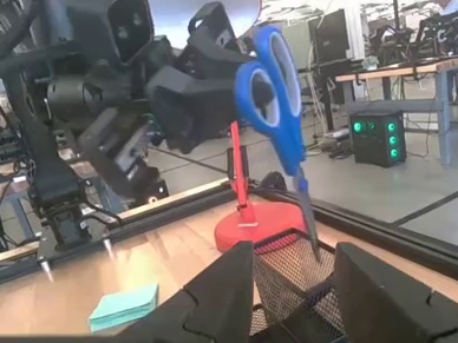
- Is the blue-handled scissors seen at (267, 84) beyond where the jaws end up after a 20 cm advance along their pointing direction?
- No.
